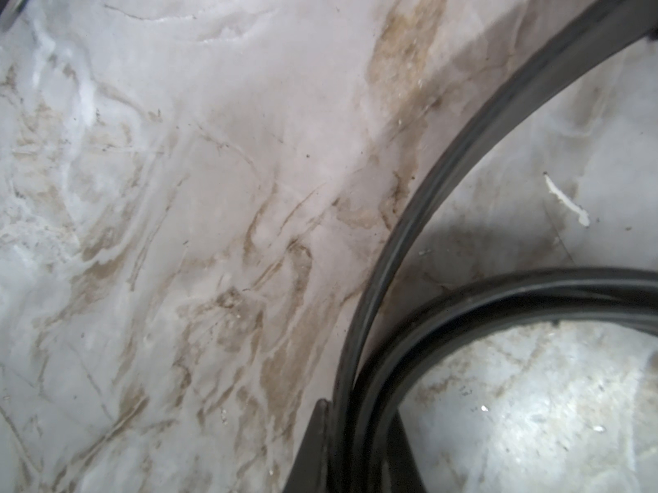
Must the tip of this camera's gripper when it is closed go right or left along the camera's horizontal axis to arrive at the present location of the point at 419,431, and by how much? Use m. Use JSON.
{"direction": "right", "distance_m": 0.026}

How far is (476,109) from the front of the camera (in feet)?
0.299

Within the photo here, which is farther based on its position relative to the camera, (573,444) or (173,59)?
(173,59)

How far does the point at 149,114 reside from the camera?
0.432 ft

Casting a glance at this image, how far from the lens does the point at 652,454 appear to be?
0.235 feet

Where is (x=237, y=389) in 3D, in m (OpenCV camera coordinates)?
(-0.037, 0.054, 0.111)

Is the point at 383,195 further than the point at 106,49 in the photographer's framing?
No

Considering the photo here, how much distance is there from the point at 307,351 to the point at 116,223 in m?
0.107

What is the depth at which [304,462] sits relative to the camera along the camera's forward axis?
0.066 m

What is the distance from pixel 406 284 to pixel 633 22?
0.314ft

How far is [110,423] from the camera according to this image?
130mm

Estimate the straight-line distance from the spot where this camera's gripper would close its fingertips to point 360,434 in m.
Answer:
0.016

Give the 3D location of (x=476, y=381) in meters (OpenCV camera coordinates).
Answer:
(0.048, 0.041, 0.086)

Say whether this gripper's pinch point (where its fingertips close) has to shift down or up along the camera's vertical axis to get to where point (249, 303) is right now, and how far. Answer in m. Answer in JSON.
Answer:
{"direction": "up", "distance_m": 0.032}

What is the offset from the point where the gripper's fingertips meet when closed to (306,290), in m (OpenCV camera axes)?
(-0.013, -0.038, 0.012)

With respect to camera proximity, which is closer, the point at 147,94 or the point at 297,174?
the point at 297,174

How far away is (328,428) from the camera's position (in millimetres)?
80

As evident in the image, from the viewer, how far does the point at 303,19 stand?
4.39 inches

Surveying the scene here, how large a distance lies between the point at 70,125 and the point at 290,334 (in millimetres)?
149

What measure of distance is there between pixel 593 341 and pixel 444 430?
52mm

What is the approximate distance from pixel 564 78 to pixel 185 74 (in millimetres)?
143

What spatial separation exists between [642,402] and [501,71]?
10.2 centimetres

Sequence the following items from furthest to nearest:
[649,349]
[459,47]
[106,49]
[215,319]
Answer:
[106,49], [215,319], [459,47], [649,349]

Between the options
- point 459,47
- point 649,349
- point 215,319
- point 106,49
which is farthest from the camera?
point 106,49

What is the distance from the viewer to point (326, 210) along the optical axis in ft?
0.342

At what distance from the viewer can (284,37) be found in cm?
11.3

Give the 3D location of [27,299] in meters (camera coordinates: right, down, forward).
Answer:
(-0.156, 0.026, 0.150)
